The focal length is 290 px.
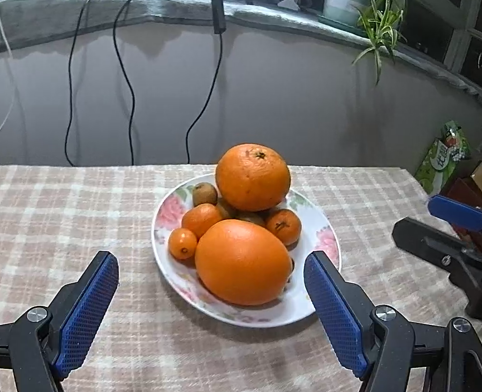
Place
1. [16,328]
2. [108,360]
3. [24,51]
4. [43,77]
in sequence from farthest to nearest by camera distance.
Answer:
[43,77] > [24,51] > [108,360] > [16,328]

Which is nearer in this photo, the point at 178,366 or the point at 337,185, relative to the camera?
the point at 178,366

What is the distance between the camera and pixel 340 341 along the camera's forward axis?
82 mm

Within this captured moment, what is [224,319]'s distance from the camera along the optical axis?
19.5 cm

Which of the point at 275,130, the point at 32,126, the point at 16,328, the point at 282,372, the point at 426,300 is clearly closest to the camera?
the point at 16,328

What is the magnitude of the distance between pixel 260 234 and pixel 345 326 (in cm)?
14.0

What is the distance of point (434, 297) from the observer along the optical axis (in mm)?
284

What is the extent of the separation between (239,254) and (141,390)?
0.410 ft

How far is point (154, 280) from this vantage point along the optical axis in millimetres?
241

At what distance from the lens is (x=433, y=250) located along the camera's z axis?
125mm

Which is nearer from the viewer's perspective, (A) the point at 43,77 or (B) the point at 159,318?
(B) the point at 159,318

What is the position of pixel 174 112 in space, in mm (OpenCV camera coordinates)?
(-118, -151, 502)

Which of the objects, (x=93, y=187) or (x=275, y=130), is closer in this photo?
(x=93, y=187)

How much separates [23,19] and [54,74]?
4.54 inches

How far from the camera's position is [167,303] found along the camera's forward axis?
0.23 metres

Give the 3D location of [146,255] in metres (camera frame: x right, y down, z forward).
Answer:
(-0.087, 0.056, 0.257)

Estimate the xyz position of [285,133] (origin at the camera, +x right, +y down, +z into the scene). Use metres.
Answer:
(0.096, -0.130, 0.603)

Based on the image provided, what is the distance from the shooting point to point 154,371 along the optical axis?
0.588 ft

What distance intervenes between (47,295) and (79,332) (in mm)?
173

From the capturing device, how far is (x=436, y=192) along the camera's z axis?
77.0 cm

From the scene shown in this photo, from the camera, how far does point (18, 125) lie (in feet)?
1.36

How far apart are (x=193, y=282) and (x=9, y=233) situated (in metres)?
0.19

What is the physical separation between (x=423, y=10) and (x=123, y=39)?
1744 mm
